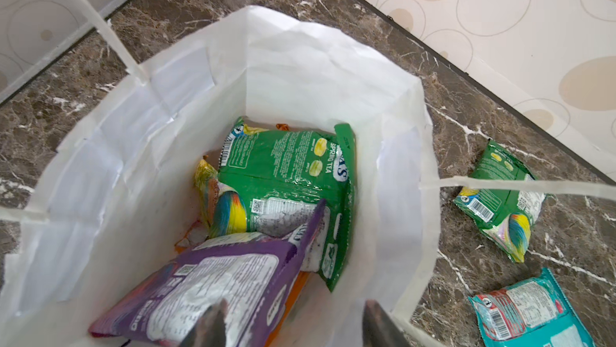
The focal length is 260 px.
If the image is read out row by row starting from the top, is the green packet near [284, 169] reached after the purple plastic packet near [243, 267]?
No

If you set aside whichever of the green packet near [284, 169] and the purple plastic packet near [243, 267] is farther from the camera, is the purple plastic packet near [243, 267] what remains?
Yes

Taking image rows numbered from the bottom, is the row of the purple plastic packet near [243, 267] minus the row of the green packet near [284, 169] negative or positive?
Negative

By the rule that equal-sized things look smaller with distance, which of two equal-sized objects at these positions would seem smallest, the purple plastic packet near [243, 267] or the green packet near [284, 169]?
The green packet

